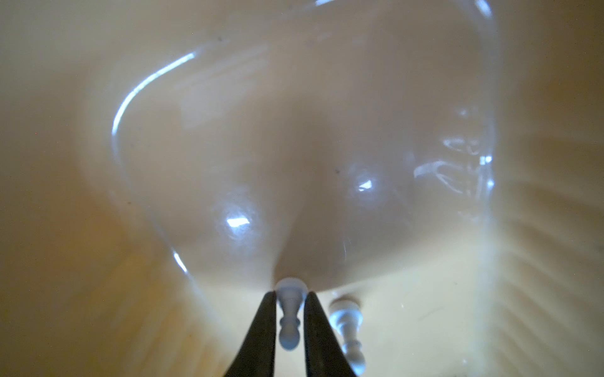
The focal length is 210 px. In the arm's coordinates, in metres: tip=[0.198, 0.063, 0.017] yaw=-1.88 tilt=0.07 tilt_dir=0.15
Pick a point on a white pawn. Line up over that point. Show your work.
White pawn: at (289, 313)
Where the gripper would land: (289, 304)
Error right in the picture ≈ 0.001 m
Error up in the picture ≈ 0.004 m
Picture right, in the arm's axes = (cos(yaw), sin(yaw)) = (cos(-1.88), sin(-1.88)) = (-0.304, -0.953)
Picture up, in the arm's axes = (-sin(yaw), cos(yaw)) = (0.953, -0.304)
Move = error right * picture right + error up * picture up = 0.001 * (-0.304, -0.953) + 0.004 * (0.953, -0.304) = (0.004, -0.002) m
Goal = tip + move = (0.198, 0.063) + (0.004, -0.002) = (0.202, 0.061) m
Length of the move = sqrt(0.004^2 + (-0.002)^2) = 0.004 m
Lined up before moving (within 0.02 m)? 0.004 < 0.02, so yes
